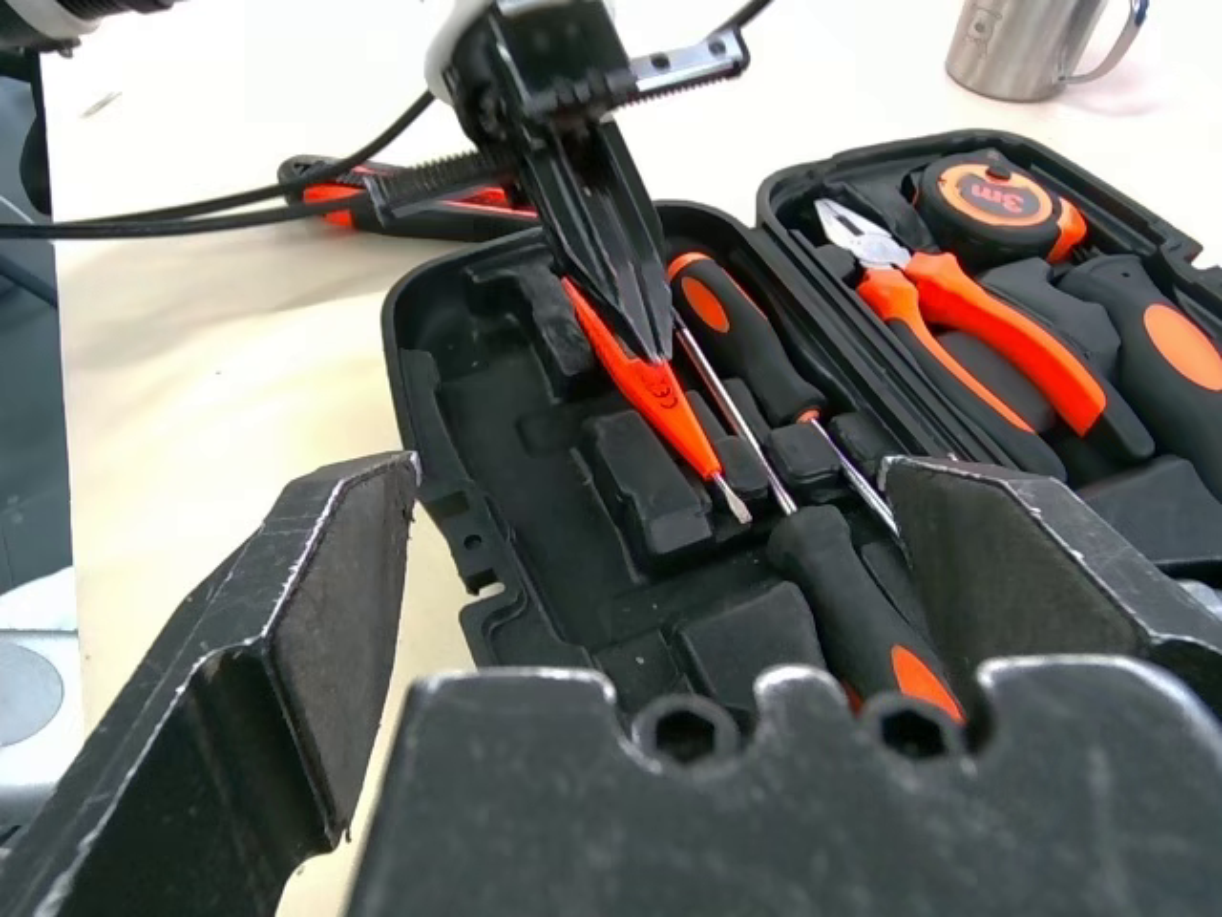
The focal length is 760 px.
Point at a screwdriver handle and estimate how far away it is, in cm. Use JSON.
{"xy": [875, 654], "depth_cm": 18.5}
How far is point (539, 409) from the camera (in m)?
0.26
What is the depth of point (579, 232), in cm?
22.3
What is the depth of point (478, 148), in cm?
24.1
